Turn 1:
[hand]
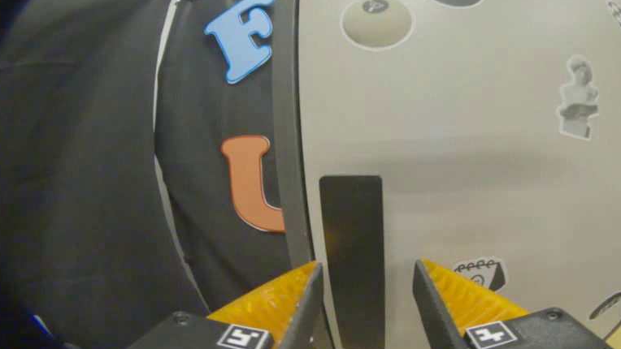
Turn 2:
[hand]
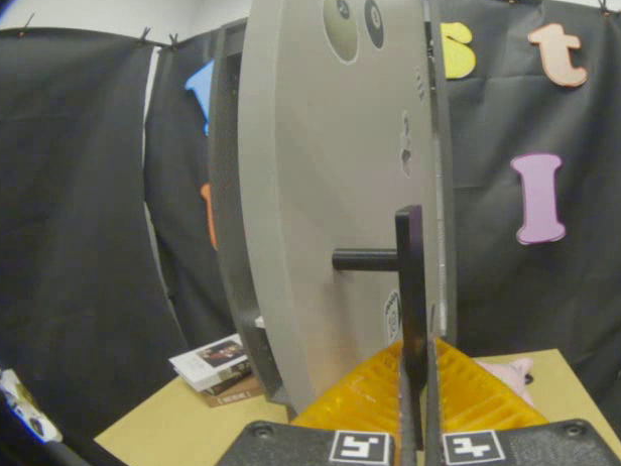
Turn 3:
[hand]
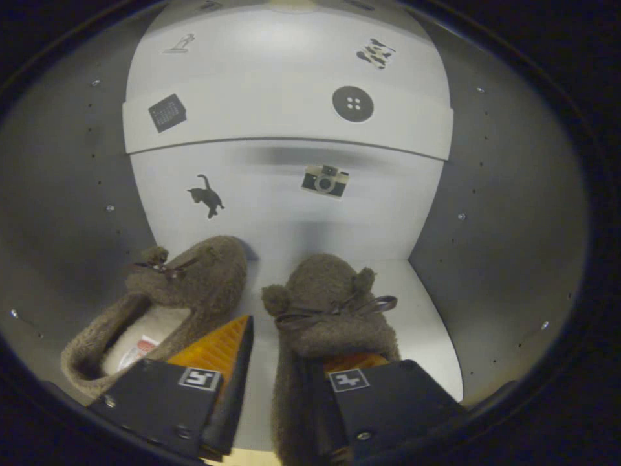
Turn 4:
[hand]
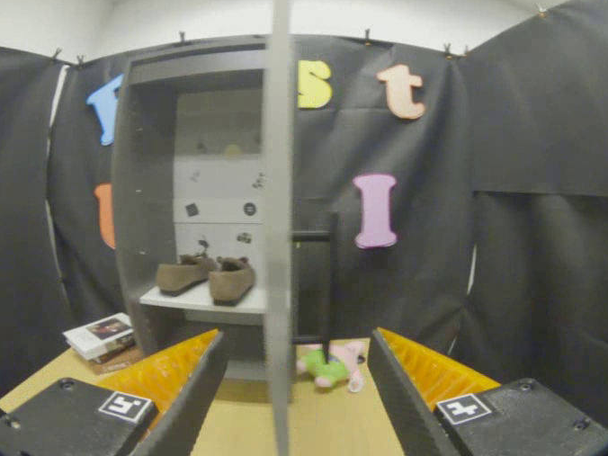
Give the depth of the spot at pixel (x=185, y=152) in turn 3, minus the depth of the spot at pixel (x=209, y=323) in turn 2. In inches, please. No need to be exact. -41 in
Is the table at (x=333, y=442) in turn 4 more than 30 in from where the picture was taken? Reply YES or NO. NO
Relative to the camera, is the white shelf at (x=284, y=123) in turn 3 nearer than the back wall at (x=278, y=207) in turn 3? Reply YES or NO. YES
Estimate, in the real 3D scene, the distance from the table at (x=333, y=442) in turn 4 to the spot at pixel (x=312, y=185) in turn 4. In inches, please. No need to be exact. 34 in
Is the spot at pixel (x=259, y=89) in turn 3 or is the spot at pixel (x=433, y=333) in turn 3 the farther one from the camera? the spot at pixel (x=433, y=333) in turn 3
